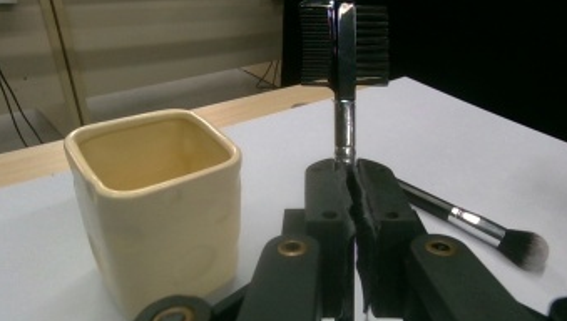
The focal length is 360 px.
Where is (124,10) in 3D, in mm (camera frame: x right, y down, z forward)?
(-576, -546, 1377)

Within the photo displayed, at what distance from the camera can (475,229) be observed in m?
0.33

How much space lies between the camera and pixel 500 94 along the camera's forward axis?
41.44 inches

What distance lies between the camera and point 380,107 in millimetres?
564

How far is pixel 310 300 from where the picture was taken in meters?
0.06

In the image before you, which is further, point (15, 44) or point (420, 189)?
point (15, 44)

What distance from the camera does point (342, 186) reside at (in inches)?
3.61

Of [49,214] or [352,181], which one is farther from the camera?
[49,214]

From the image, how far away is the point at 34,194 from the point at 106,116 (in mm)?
1350

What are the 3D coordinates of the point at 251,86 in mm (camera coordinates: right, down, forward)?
(-176, -424, 2103)

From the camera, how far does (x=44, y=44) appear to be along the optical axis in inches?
49.10

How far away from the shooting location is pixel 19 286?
25.7cm

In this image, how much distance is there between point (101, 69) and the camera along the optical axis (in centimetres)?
142.0

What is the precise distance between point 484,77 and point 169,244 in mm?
1145

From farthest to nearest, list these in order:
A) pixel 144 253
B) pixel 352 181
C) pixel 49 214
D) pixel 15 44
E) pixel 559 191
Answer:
pixel 15 44 > pixel 559 191 > pixel 49 214 > pixel 144 253 > pixel 352 181

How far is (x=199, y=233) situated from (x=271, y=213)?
128 mm

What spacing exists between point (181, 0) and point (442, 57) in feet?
3.39

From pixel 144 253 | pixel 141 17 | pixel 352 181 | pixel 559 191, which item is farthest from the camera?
pixel 141 17

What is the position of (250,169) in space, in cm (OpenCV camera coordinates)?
(-3.5, 1.0, 39.6)

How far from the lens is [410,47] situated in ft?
4.10

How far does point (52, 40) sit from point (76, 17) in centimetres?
11.2

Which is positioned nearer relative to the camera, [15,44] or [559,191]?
[559,191]

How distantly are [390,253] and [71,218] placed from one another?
31.1 centimetres
